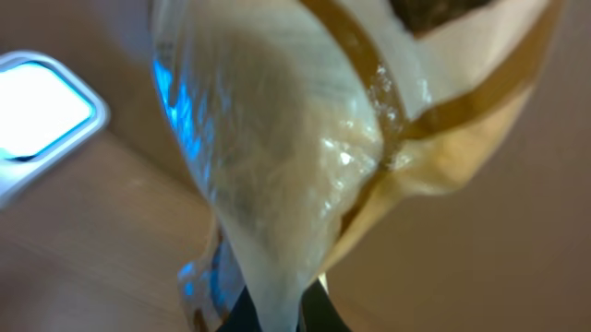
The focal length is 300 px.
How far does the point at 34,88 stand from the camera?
0.276 metres

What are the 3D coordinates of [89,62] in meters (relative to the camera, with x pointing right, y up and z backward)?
(-0.239, 0.121, -0.349)

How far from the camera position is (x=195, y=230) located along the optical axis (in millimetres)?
417

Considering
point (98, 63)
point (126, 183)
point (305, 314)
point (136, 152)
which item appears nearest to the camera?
point (305, 314)

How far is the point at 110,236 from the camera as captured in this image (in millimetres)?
340

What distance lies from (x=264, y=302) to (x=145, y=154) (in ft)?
1.319

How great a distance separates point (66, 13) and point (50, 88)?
9.5cm

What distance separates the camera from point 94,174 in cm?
35.6

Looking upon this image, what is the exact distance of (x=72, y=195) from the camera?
33.1 centimetres

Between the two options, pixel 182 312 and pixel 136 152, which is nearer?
pixel 182 312

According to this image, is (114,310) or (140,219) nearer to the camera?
(114,310)

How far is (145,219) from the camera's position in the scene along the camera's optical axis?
1.232 feet

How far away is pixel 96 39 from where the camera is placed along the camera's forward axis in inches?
12.99

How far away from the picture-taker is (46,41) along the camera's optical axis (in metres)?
0.340

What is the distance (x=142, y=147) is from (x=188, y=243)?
0.488 feet

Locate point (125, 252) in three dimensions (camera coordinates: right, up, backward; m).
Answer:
(-0.194, -0.101, -0.344)

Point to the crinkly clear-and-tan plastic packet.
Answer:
(295, 158)

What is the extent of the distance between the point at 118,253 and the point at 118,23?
0.253 meters
